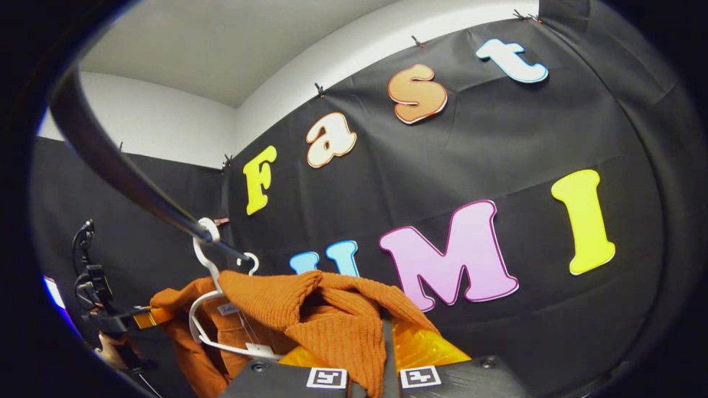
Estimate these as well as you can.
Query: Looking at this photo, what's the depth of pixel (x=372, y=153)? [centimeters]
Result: 71.0
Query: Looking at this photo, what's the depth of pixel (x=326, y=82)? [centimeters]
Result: 136.9
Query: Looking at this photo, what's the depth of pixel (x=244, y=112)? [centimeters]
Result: 199.1
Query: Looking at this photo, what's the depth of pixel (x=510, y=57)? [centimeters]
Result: 47.6
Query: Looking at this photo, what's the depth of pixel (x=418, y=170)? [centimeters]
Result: 61.2
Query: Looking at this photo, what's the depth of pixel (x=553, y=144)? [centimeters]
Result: 39.8
